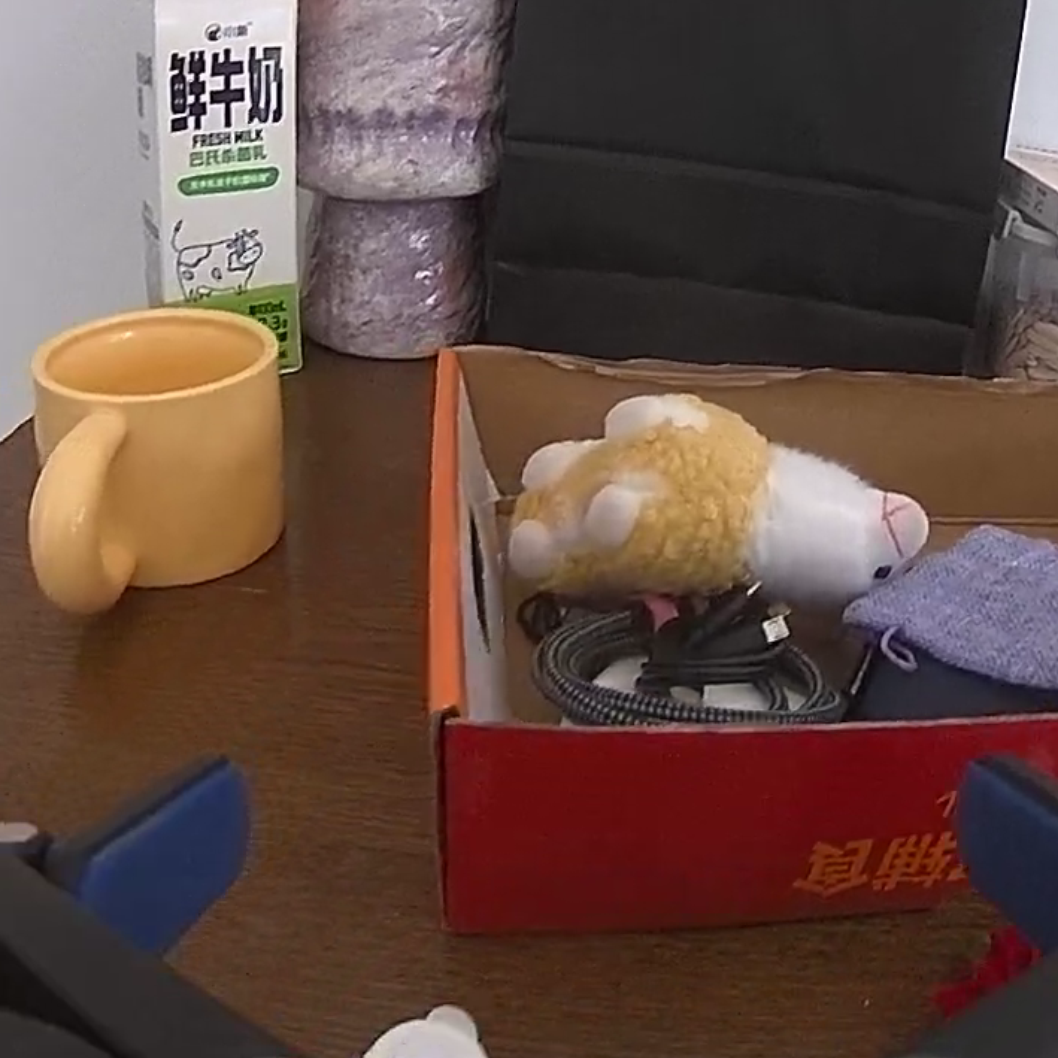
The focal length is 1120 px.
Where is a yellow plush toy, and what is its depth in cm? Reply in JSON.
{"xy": [688, 506], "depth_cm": 32.5}
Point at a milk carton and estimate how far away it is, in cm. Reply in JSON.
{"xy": [217, 67], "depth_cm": 48.7}
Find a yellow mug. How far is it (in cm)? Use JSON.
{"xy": [158, 405], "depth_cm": 35.2}
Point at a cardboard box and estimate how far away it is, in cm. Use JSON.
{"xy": [564, 830], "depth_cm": 24.3}
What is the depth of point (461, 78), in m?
0.539
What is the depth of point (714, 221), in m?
0.558
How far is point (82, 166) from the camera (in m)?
0.684
